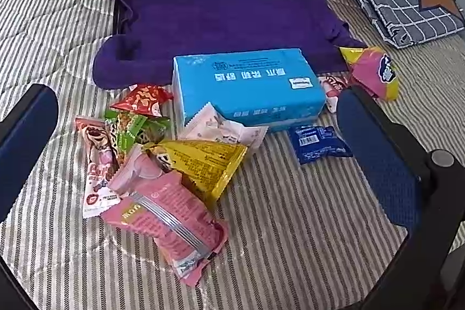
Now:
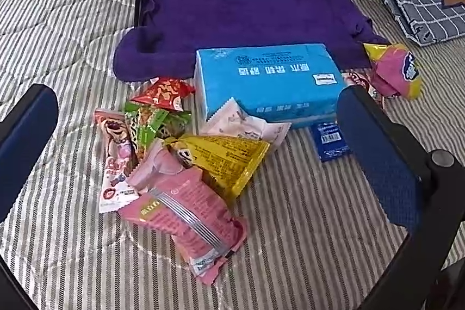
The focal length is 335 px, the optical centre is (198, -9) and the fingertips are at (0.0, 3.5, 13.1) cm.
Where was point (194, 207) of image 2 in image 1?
[174, 210]
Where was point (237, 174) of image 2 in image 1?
[216, 177]
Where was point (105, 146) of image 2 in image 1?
[87, 152]
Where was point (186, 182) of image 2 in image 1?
[166, 186]
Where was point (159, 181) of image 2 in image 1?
[139, 185]
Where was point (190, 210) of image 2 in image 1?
[171, 213]
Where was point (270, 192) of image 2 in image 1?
[249, 195]
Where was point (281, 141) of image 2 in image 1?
[259, 145]
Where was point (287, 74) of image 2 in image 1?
[264, 79]
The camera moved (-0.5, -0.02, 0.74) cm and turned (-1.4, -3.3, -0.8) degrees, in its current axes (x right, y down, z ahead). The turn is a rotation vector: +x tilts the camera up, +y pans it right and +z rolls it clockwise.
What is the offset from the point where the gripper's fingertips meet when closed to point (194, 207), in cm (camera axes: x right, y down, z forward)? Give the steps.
In image 1: (174, 210)
Lens distortion: too large to triangulate
Depth by eye ≈ 21.7 cm
Right of the camera ≈ -0.3 cm
Down from the camera ≈ 16.5 cm
From the fingertips = (right, down, depth) − fingertips = (-0.3, 16.5, 21.7) − (0.0, 3.5, 13.1) = (-0.3, 13.0, 8.6) cm
Is that point where the fingertips would close? no
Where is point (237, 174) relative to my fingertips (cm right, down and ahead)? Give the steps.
In image 1: (216, 177)
Lens distortion: too large to triangulate
Depth by eye ≈ 26.5 cm
Right of the camera ≈ 3.4 cm
Down from the camera ≈ 16.3 cm
From the fingertips = (right, down, depth) − fingertips = (3.4, 16.3, 26.5) − (0.0, 3.5, 13.1) = (3.4, 12.8, 13.4) cm
Is that point where the fingertips would close? no
